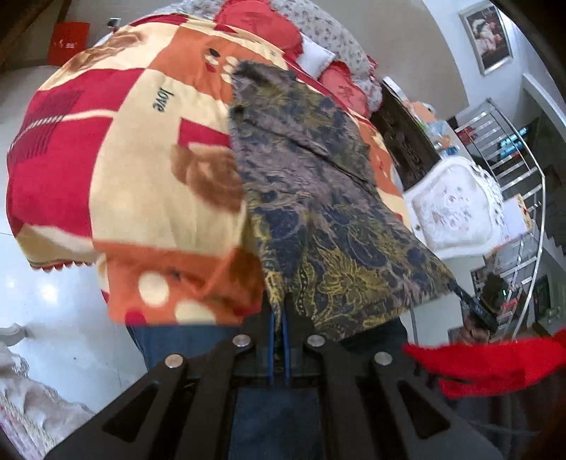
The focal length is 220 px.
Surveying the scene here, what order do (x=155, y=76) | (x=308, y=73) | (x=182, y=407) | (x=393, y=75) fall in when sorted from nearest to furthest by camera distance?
1. (x=182, y=407)
2. (x=155, y=76)
3. (x=308, y=73)
4. (x=393, y=75)

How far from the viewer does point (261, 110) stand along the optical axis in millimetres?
311

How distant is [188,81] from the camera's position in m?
0.252

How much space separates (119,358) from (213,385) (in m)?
0.812

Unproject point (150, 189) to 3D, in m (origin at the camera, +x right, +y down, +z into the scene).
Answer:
(-0.113, -0.048, 0.171)

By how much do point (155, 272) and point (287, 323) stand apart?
14.4cm

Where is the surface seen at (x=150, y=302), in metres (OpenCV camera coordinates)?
(-0.115, 0.056, 0.173)

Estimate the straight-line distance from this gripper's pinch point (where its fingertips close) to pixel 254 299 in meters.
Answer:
0.091

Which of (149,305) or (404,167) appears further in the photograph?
(404,167)

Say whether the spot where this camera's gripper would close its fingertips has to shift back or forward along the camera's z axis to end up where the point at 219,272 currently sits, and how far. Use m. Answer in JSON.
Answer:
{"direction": "forward", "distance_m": 0.064}

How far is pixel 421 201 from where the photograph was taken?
34.32 inches

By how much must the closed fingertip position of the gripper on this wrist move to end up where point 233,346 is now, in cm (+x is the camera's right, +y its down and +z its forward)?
(-1.5, 0.5, -5.6)

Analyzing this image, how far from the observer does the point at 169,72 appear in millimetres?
230

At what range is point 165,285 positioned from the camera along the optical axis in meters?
0.179

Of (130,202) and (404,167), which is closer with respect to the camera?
(130,202)

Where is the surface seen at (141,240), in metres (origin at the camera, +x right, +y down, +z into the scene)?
(-0.109, -0.001, 0.156)

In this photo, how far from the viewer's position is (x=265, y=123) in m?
0.296

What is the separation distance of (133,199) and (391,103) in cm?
180.5

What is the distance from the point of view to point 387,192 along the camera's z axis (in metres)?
0.692

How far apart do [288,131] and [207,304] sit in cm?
28.3

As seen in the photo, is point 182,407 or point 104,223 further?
point 104,223

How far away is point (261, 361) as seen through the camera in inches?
2.75

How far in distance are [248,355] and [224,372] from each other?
15 millimetres

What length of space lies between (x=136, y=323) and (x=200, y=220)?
119 mm

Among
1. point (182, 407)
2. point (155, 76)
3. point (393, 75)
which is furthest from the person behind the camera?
point (393, 75)

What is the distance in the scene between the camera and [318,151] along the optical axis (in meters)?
0.340

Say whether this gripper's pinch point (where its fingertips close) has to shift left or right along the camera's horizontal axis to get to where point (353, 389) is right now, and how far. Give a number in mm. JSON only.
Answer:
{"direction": "right", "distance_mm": 24}
